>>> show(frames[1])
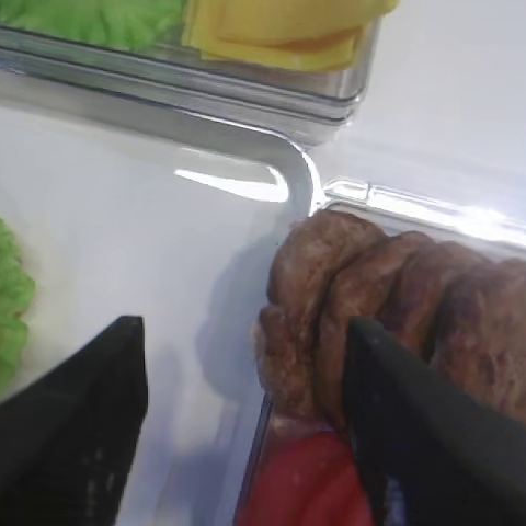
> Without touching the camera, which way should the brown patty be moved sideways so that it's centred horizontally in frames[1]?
left
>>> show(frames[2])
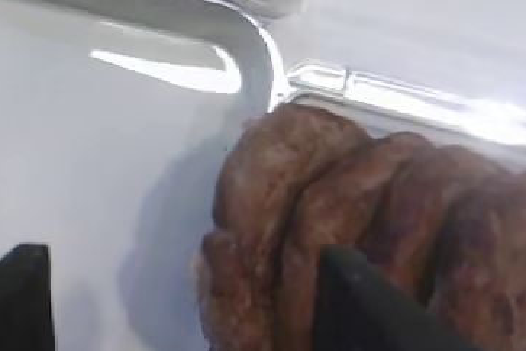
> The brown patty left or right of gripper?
right
